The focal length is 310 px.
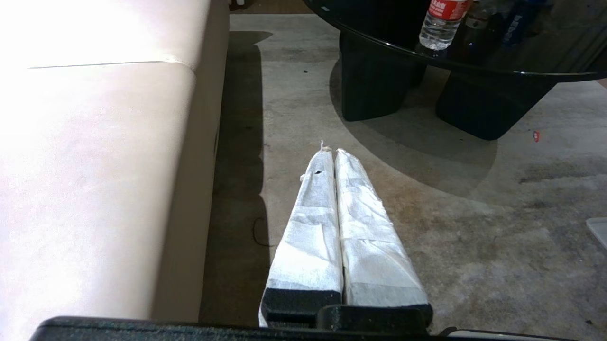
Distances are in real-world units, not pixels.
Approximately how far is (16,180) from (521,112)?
47.51 inches

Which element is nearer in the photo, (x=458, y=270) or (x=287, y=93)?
(x=458, y=270)

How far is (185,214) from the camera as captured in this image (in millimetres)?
427

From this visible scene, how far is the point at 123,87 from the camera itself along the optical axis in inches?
19.48

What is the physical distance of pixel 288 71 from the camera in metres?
1.332

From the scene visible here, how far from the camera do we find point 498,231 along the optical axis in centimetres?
85.1

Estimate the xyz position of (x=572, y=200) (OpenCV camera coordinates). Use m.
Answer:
(0.821, 0.080, 0.929)

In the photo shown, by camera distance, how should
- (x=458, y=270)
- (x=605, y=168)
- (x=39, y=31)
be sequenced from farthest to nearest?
(x=605, y=168)
(x=458, y=270)
(x=39, y=31)

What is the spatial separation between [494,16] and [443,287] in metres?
0.679

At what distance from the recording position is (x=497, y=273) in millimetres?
773

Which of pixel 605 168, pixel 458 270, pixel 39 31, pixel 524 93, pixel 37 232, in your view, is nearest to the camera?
pixel 37 232

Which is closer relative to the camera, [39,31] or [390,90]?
[39,31]

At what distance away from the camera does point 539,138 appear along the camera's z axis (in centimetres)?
110.9

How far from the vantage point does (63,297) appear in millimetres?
266

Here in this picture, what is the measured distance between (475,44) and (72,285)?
782 millimetres

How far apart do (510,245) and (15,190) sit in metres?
1.024

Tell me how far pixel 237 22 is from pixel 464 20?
1.260 m

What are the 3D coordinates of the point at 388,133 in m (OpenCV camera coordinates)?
(0.299, -0.145, 1.092)

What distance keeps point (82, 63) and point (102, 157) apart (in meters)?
0.278

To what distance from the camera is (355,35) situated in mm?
661

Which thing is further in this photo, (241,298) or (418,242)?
(418,242)

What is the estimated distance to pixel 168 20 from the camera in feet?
2.188

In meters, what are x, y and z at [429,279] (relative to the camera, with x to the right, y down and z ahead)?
(0.310, 0.260, 0.756)
